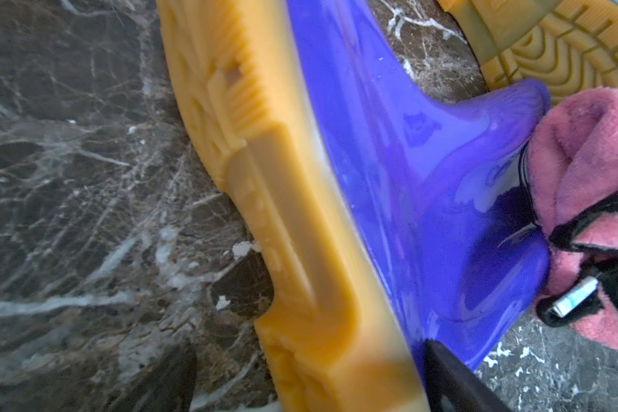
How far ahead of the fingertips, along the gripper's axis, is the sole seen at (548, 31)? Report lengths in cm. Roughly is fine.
Something like 18 cm.
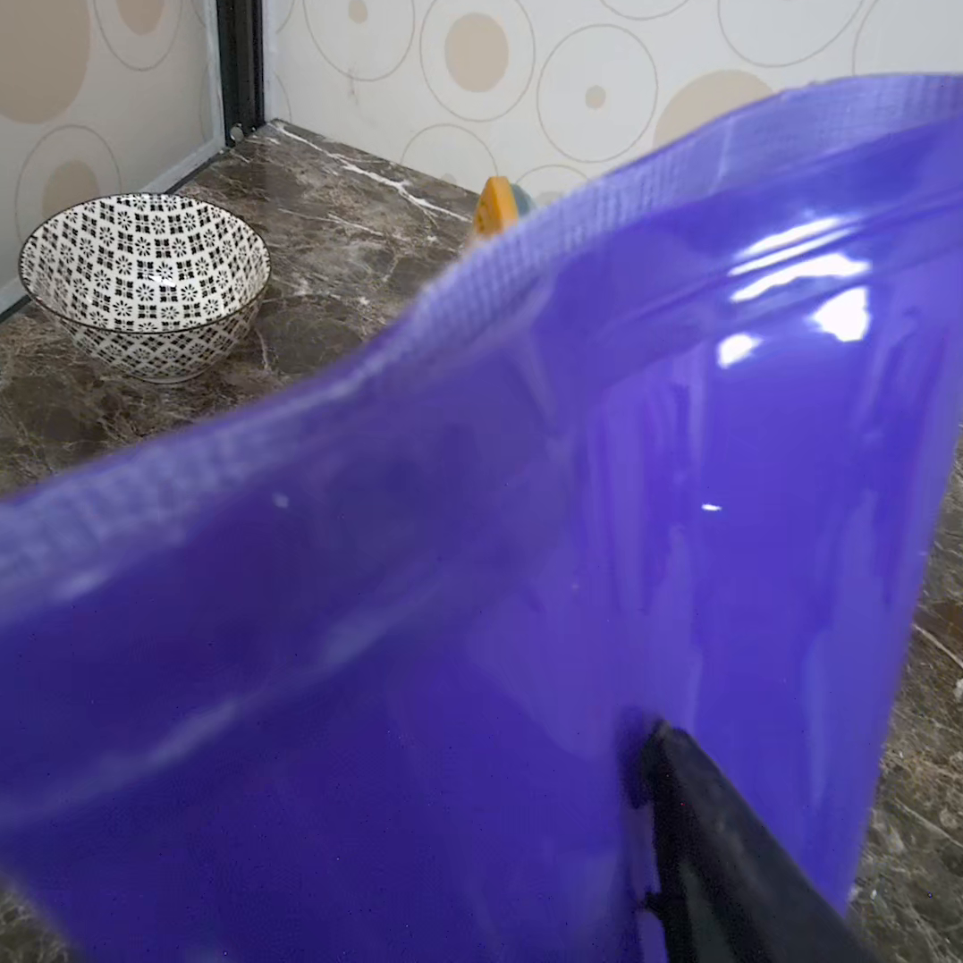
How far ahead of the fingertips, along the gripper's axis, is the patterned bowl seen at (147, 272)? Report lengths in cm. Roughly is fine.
Something like 30 cm.
